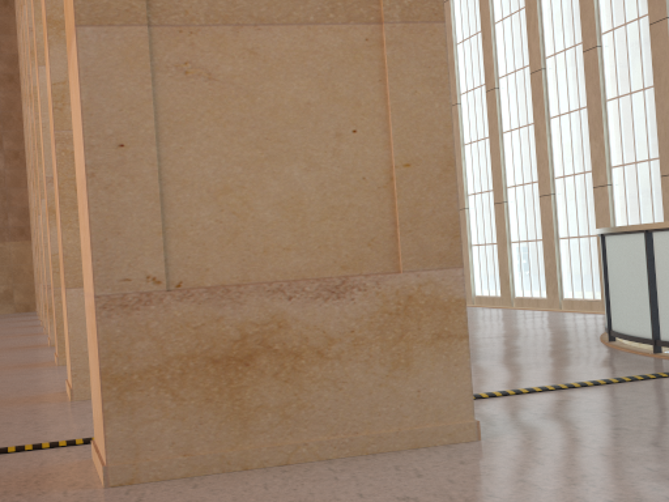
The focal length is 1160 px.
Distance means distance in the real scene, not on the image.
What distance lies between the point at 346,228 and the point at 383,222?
0.32m

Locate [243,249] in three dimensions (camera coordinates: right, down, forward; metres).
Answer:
(-0.72, -0.02, 9.23)

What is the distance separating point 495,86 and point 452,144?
26071mm

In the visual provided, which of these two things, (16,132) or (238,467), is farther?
(16,132)

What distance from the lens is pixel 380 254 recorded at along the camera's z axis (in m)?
9.52

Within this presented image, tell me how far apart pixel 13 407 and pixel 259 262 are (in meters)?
7.09

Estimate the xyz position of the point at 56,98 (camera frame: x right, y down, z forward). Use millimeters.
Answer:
(-3630, -1994, 15301)

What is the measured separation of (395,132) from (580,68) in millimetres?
21644

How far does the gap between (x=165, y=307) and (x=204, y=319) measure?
0.32 metres

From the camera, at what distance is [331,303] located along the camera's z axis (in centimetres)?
937

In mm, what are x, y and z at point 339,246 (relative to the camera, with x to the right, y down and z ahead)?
(39, -38, 9430)

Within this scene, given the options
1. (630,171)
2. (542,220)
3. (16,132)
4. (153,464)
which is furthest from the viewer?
(16,132)

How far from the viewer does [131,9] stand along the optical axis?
902 cm

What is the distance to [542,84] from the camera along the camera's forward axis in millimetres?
31929

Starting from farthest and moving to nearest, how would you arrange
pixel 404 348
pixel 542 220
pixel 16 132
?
pixel 16 132 → pixel 542 220 → pixel 404 348

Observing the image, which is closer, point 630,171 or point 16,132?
point 630,171

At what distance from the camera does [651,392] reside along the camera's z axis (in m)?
11.7

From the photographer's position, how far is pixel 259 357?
9208 mm

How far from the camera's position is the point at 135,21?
903 centimetres

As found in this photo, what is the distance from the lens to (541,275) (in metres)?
33.2

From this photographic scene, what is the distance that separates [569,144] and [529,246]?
4.03 m

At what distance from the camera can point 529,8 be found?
32.4m

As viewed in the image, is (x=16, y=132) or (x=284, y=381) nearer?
(x=284, y=381)
